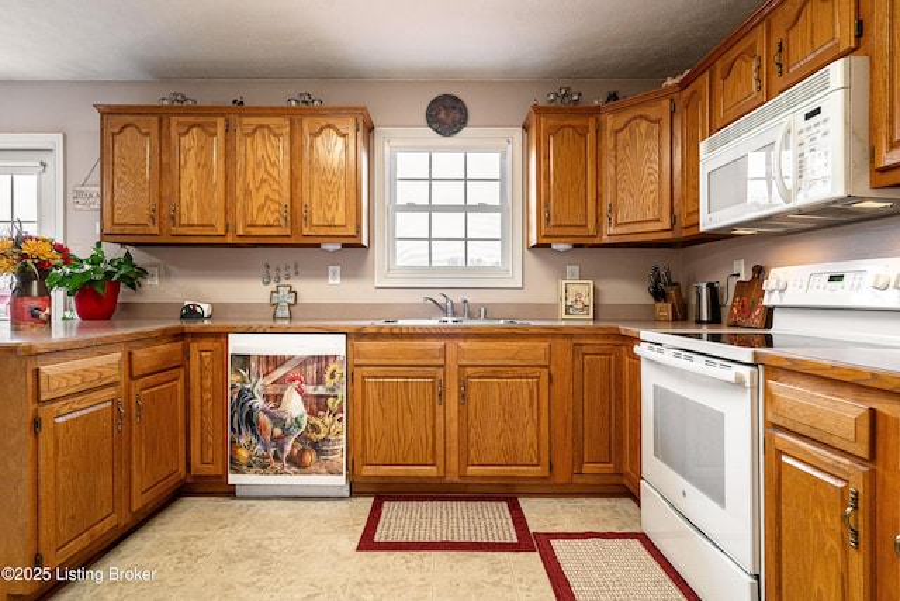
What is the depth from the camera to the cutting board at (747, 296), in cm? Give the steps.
Edge pixels: (756, 264), (749, 327)
True span parallel to the image plane ~ 30.6 cm
Span in the image = sqrt((756 - 749)**2 + (327 - 264)**2) = 63 px
Focal length ~ 510 px
Distance from the camera = focal length * true span / span in the image = 510 * 30.6 / 63 = 247.7 cm
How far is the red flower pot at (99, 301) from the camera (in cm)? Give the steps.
Edge pixels: (72, 300), (118, 300)
True span parallel to the image plane ~ 26.9 cm
Span in the image = 118 - 72 = 46 px
Distance from the camera = focal length * true span / span in the image = 510 * 26.9 / 46 = 298.2 cm
